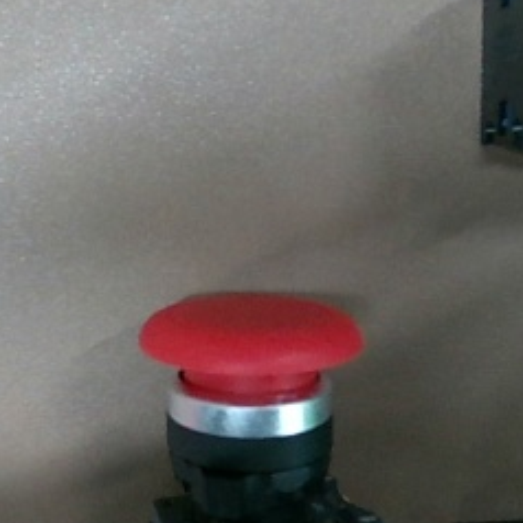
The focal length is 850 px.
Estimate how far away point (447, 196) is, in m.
0.166
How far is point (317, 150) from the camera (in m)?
0.166
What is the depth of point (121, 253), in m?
0.169
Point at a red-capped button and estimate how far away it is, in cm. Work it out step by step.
Pixel: (242, 348)
Edge pixels: (141, 348), (361, 348)
Size in the image = 361 - 141 = 220 px
Real size ~ 3.9 cm
Depth = focal length * real size / size in the image = 850 * 3.9 / 220 = 15.1 cm
